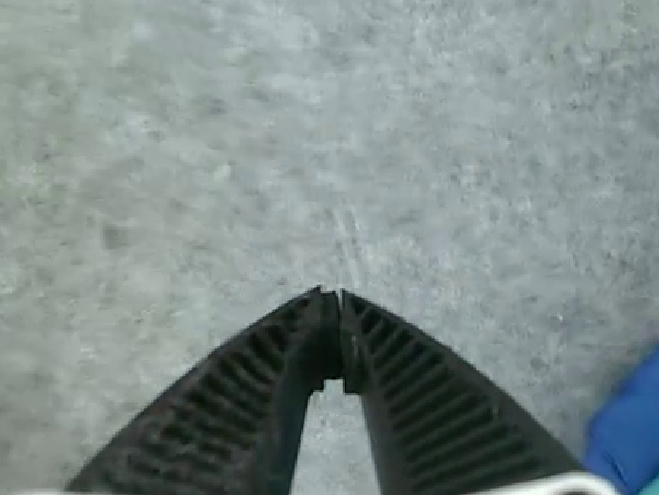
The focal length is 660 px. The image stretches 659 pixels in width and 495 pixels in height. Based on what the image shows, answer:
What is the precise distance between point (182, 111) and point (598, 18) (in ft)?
0.592

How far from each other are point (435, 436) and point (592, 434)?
21.6 centimetres

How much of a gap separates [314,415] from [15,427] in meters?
0.132

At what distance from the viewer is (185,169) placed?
0.948 feet

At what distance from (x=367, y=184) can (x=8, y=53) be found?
0.166m

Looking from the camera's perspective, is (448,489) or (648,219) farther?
(648,219)

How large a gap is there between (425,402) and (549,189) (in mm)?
200

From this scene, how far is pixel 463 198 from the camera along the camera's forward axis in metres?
0.279

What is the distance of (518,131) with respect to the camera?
0.896 feet

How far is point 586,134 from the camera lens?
27.1 centimetres

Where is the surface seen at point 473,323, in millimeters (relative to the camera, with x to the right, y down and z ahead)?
(62, 33, 286)

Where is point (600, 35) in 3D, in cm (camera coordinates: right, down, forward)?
(11.3, -8.8, 26.5)

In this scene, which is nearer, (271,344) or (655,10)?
(271,344)

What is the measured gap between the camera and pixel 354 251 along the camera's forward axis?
0.287 metres

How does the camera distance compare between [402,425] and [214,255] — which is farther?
[214,255]

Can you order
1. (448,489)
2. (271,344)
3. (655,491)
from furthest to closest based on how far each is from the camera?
(655,491) > (271,344) > (448,489)

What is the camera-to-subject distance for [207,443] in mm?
93

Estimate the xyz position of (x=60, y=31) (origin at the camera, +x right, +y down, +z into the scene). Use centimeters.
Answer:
(-11.6, -9.3, 28.8)

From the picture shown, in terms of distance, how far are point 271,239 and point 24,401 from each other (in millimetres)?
130

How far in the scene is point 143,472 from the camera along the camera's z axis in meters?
0.088

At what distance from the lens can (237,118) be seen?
0.284 meters

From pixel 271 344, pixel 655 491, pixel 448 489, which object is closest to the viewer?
pixel 448 489

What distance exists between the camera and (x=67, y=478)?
0.308 meters
